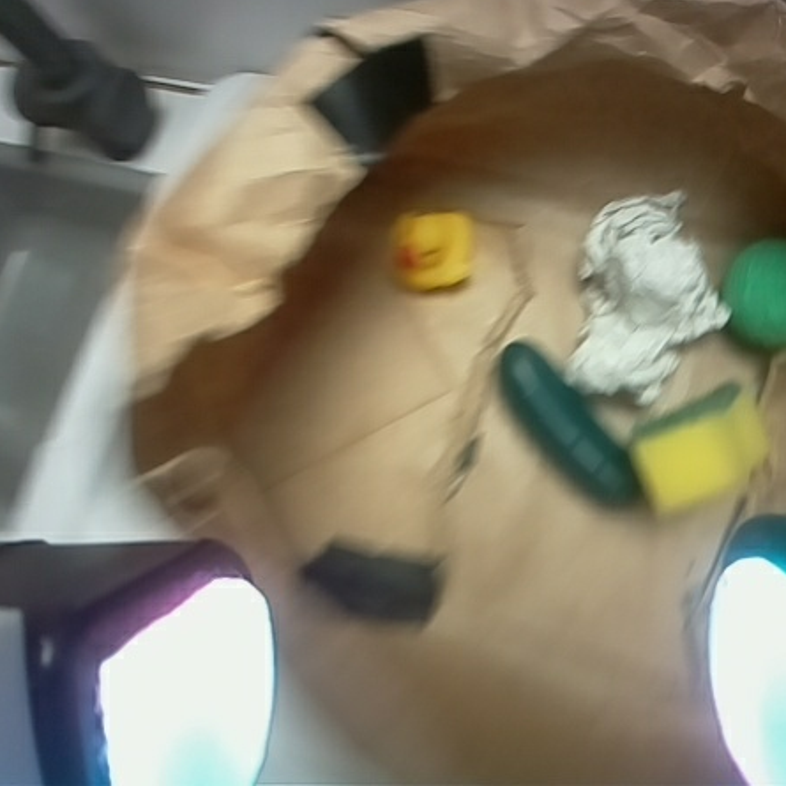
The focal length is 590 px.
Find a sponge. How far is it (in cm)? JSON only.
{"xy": [696, 451], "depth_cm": 18.1}
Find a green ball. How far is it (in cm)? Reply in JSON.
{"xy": [779, 290], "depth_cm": 20.0}
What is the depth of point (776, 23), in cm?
16.7
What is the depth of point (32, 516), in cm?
23.8
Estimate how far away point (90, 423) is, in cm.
24.4
